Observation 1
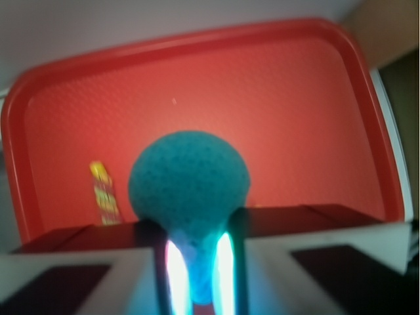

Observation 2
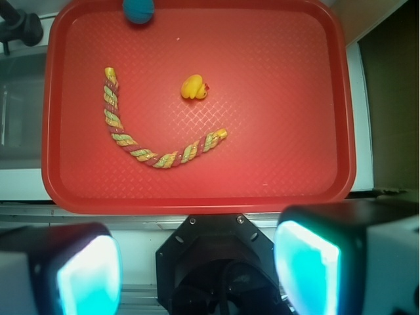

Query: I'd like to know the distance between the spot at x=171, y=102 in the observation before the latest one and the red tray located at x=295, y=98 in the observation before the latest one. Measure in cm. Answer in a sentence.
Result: The straight-line distance between the spot at x=171, y=102 in the observation before the latest one and the red tray located at x=295, y=98 in the observation before the latest one is 13.9 centimetres.
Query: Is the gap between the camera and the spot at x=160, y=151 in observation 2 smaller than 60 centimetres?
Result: Yes.
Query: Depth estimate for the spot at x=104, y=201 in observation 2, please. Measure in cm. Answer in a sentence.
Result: Seen from the camera, the spot at x=104, y=201 in observation 2 lies at a depth of 27.2 centimetres.
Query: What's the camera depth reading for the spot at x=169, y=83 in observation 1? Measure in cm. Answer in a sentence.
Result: Looking through the camera, the spot at x=169, y=83 in observation 1 is about 23.4 centimetres away.
